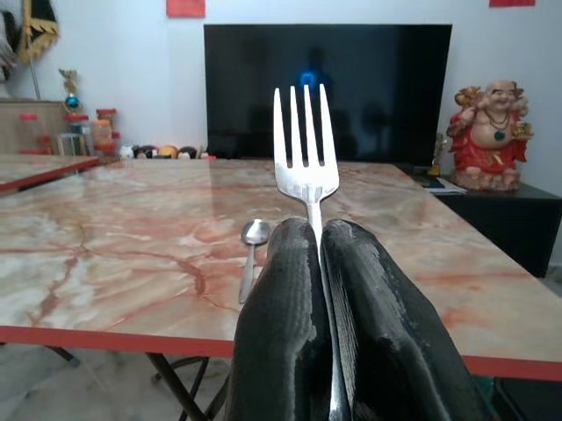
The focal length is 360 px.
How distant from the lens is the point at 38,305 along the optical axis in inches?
13.60

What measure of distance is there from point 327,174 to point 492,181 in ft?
5.40

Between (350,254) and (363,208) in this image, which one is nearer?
(350,254)

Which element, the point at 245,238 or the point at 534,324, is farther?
the point at 245,238

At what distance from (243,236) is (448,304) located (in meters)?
0.26

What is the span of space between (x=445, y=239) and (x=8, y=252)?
59.9 centimetres

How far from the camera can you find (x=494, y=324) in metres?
0.32

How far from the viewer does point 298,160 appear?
13.1cm

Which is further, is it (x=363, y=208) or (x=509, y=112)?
(x=509, y=112)

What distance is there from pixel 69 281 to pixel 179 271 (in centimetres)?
11.7

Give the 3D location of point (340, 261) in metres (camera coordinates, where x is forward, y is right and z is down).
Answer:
(0.077, 0.013, 0.012)

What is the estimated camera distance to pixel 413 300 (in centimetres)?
6.5

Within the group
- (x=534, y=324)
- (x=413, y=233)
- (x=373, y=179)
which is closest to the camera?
(x=534, y=324)

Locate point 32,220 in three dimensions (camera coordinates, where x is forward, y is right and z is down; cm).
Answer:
(58.6, -41.1, 2.6)

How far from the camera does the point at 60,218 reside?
59.5cm

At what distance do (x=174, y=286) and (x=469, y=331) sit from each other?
0.29 meters

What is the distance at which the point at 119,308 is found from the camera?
341mm

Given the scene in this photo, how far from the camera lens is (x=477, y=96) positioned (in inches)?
61.37

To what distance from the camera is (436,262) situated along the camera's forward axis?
1.452ft

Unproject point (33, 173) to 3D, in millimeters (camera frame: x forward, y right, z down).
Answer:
(962, -670, -86)

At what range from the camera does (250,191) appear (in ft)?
2.55

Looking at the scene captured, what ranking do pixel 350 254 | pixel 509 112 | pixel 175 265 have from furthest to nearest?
pixel 509 112 → pixel 175 265 → pixel 350 254

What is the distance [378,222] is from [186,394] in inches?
19.95
